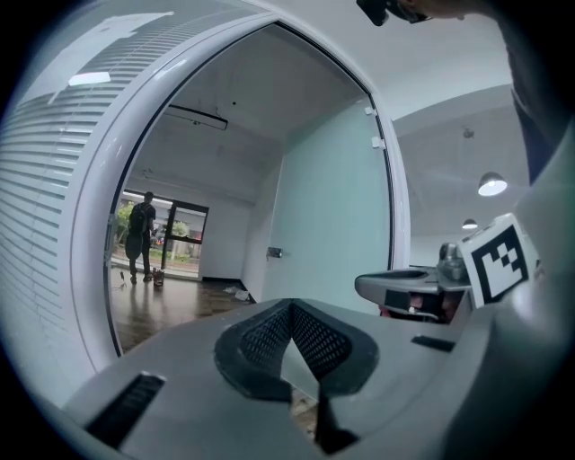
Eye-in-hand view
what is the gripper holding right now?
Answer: nothing, it's empty
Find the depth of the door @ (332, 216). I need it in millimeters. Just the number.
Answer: 796
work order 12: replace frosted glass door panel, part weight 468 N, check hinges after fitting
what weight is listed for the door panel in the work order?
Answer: 468 N
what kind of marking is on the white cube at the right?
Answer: a black and white square marker pattern
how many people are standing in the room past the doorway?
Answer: just one
